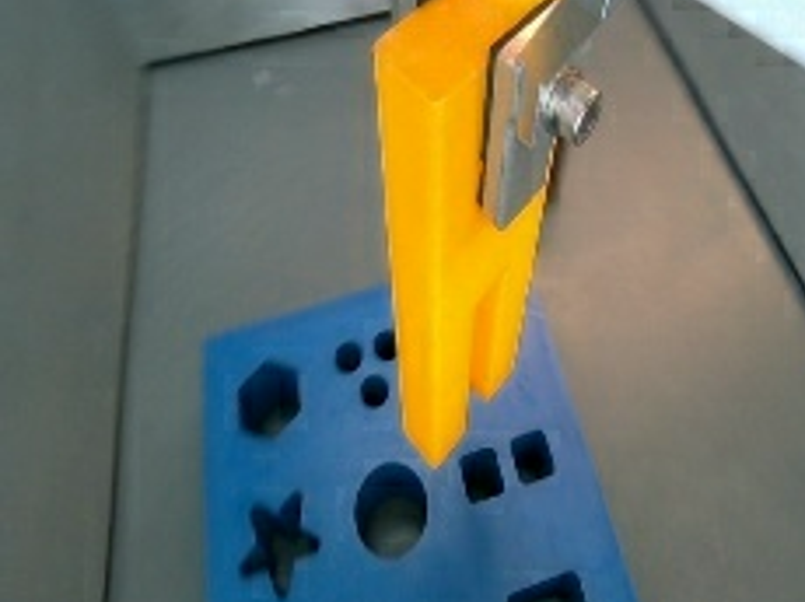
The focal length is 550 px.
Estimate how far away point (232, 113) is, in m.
0.536
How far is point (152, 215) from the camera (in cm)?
48.0
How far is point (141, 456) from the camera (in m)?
0.383
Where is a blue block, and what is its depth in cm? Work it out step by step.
Position in the image: (341, 561)
Opposite edges: (208, 500), (600, 500)
Size in the image = 600 - 208 = 392 px
Real size ~ 23.1 cm
Distance = focal length * real size / size in the image = 550 * 23.1 / 392 = 32.4 cm
